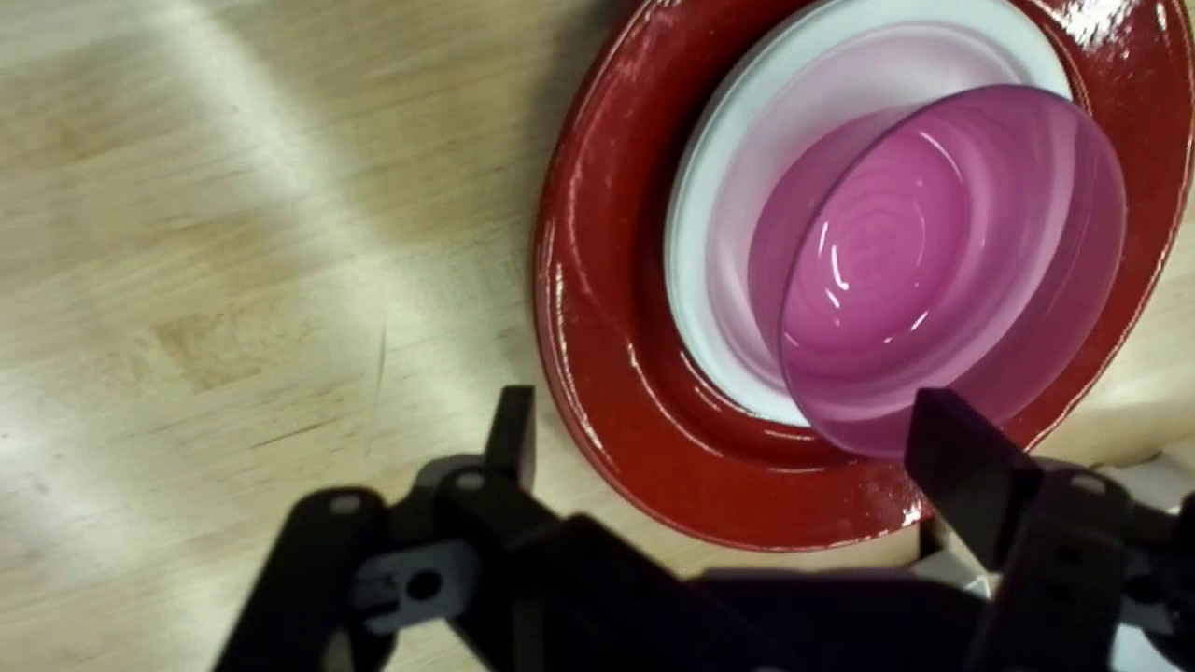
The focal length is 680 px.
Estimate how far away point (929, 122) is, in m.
0.240
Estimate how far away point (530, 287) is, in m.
0.237
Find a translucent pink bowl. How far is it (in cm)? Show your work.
Position in the image: (935, 244)
Endpoints: (760, 329), (1125, 201)
Size in the image = √((1125 − 760)² + (329 − 201)²) = 387 px
True size ≈ 13.6 cm
Depth = focal length × true size ÷ size in the image = 680 × 13.6 ÷ 387 = 23.9 cm
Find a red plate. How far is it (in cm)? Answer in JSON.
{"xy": [736, 477], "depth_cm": 27.4}
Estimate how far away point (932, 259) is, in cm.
26.7
